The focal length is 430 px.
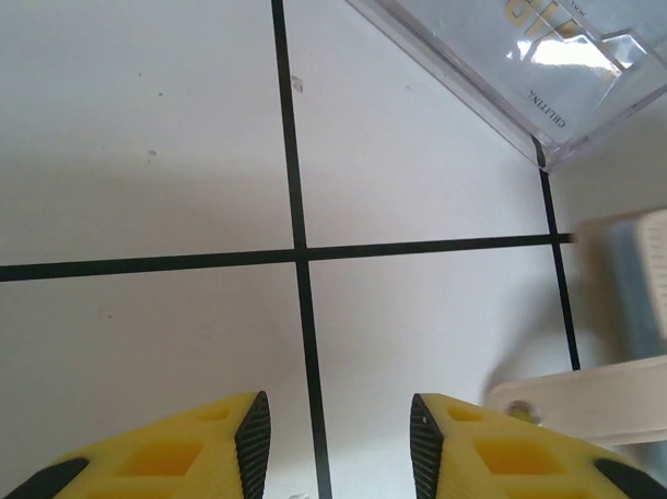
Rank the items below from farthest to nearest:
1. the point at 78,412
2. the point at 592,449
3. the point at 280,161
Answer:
the point at 280,161 → the point at 78,412 → the point at 592,449

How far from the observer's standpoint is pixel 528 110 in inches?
6.17

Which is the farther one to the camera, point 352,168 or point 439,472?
point 352,168

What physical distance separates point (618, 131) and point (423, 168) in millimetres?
100

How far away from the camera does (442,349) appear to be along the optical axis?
14.1cm

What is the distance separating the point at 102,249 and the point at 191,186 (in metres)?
0.030

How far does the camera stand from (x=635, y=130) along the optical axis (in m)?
0.189

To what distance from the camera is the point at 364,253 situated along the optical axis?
139mm

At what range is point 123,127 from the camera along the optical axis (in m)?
0.122

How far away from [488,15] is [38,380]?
172 millimetres

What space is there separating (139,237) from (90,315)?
0.024 meters

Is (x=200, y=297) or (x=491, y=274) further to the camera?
(x=491, y=274)

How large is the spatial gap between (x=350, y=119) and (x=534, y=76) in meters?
0.067

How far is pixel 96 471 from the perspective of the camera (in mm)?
60

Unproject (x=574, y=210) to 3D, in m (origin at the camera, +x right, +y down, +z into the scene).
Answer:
(0.095, -0.016, 0.170)

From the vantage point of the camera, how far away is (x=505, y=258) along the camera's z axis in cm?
15.6

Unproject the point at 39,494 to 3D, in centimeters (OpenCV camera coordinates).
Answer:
(-3.8, 3.2, 5.5)

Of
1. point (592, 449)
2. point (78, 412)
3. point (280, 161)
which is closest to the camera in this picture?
point (592, 449)

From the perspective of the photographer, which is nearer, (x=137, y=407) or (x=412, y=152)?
(x=137, y=407)

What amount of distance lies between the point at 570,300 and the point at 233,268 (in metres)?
0.125

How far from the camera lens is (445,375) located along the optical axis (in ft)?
0.460

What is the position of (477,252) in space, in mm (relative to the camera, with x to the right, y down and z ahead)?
(51, 1, 152)

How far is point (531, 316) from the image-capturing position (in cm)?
15.5
